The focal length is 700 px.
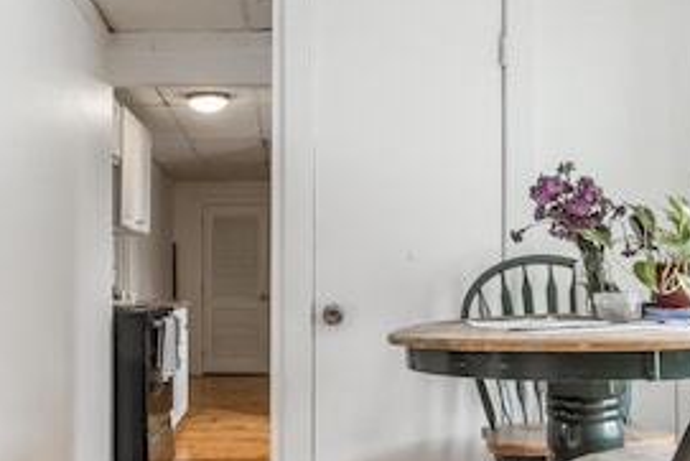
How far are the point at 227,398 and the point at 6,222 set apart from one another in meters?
4.24

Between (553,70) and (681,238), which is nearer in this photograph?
(681,238)

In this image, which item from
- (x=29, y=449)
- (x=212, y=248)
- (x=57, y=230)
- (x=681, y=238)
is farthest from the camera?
(x=212, y=248)

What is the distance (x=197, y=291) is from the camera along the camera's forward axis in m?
7.55

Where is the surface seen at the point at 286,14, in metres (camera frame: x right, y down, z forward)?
(-0.19, -0.67, 2.24)

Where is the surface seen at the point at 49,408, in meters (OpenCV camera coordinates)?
(-1.00, 0.60, 2.24)

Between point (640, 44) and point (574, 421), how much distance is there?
1338 mm

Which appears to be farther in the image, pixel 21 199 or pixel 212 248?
pixel 212 248

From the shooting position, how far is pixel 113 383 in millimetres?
3196

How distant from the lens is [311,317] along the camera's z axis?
7.18ft

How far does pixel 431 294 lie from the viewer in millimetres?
2218

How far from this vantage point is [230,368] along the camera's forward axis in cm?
749

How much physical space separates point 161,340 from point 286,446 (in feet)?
4.97

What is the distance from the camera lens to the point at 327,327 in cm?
219

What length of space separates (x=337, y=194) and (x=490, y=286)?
0.56 metres

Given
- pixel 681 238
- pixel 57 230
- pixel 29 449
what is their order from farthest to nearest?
pixel 57 230, pixel 29 449, pixel 681 238

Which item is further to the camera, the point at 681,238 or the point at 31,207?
the point at 31,207

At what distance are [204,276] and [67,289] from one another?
5086 mm

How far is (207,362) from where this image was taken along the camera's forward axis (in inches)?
295

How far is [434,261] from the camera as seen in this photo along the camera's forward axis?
7.29 feet

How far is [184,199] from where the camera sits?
7.67 meters

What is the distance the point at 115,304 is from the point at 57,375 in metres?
1.28

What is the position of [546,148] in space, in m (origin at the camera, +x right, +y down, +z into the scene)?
(0.62, -0.25, 2.27)
